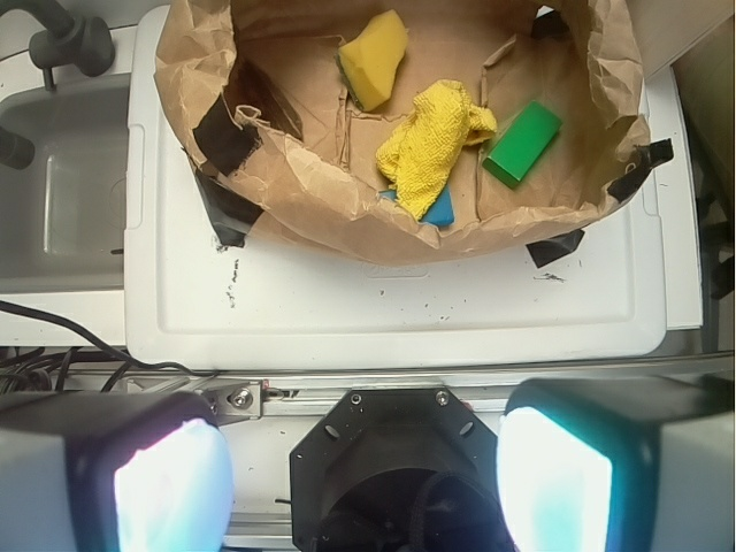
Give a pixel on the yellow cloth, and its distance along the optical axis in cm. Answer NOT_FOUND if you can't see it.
(x=432, y=138), 23.8 cm

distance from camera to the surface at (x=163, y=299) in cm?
28.0 cm

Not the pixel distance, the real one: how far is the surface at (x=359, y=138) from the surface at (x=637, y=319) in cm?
25.1 cm

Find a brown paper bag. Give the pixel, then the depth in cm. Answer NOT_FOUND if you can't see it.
(x=311, y=201), 16.4 cm

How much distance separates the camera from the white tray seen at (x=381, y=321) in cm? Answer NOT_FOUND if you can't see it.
27.6 cm

